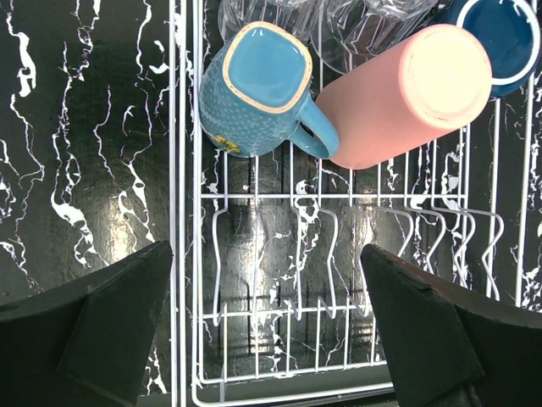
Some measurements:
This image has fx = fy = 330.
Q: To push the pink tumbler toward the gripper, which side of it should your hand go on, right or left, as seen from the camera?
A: right
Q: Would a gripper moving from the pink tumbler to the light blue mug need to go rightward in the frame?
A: no
